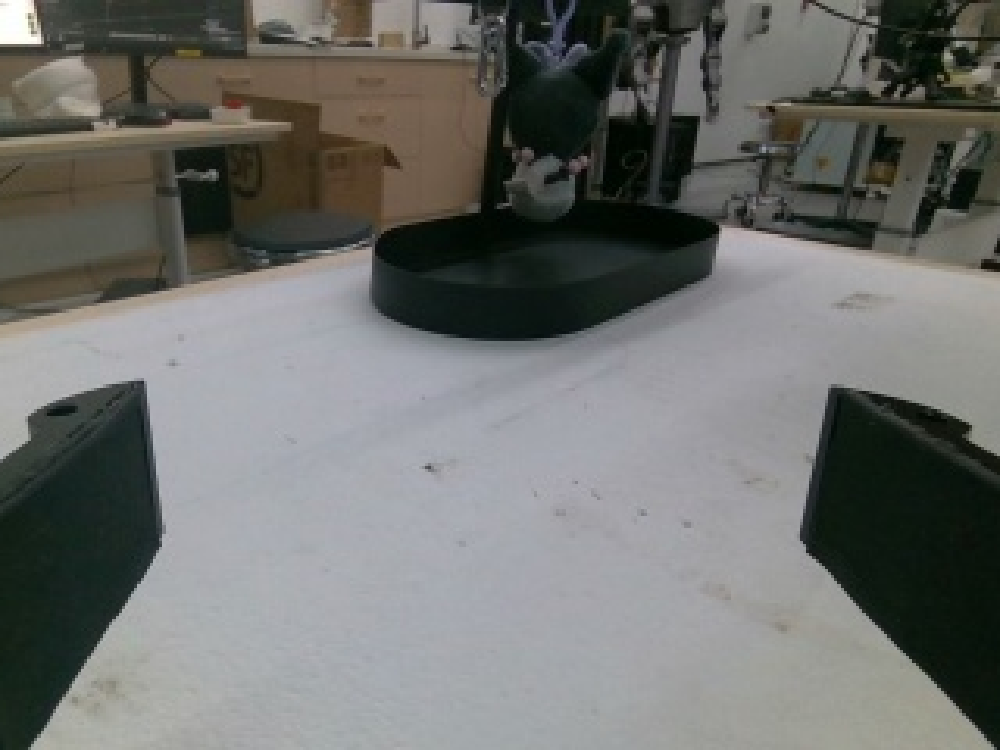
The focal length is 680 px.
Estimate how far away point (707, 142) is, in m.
4.119
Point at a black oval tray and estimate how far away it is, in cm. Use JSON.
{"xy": [614, 248], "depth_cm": 55.5}
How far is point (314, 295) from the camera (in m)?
0.434
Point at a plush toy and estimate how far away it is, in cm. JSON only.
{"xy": [560, 85], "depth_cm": 46.0}
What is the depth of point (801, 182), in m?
3.962
